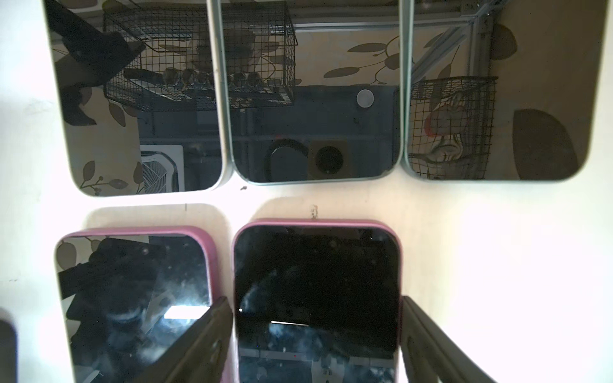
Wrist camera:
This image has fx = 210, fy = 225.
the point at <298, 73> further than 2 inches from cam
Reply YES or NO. YES
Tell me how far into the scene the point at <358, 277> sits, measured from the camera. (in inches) roughly 3.6 inches
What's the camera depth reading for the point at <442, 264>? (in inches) roughly 3.9 inches
